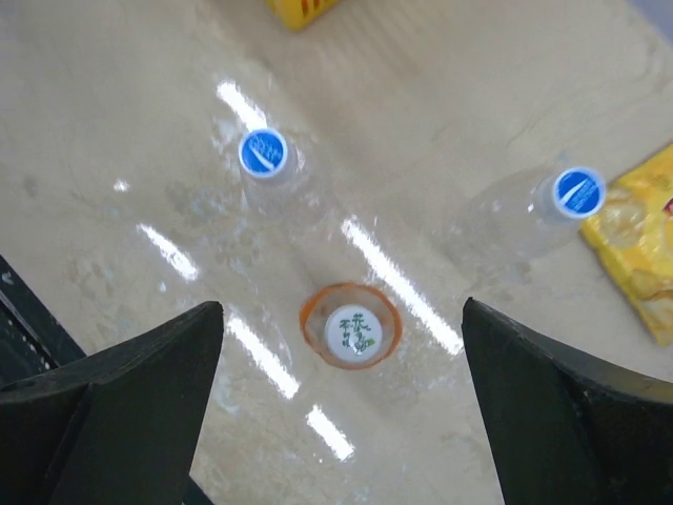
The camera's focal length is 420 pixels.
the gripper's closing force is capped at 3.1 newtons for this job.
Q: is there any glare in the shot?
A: yeah, there are several bright white streaks of light reflecting off the shiny surface.
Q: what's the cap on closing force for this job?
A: it's capped at 3.1 newtons.
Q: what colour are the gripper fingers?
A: they're dark, pretty much black.
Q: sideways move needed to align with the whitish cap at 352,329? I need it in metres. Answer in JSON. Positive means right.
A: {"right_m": 0.005}
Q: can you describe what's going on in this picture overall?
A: it's a view looking down at a shiny beige surface with three capped bottles standing on it, two of them clear and one with an orange-brown look. a yellow packet sits at the right edge and part of another yellow item shows at the top. two dark gripper fingers reach in from the bottom corners.
